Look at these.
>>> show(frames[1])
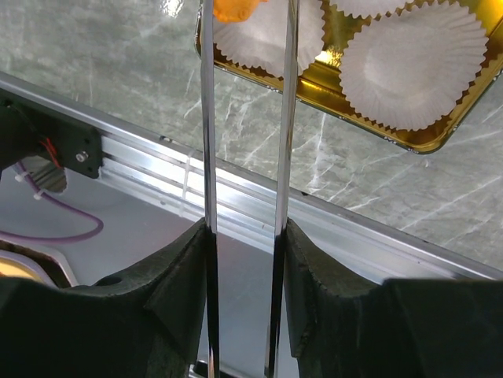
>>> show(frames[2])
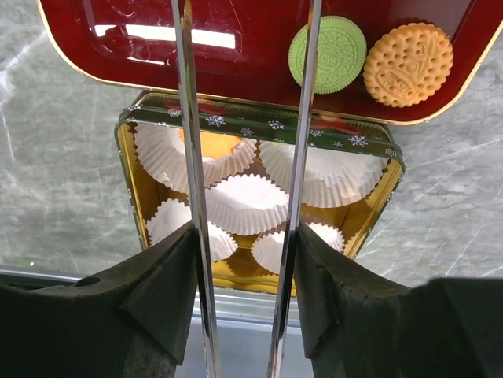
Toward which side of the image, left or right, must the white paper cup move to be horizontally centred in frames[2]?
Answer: right
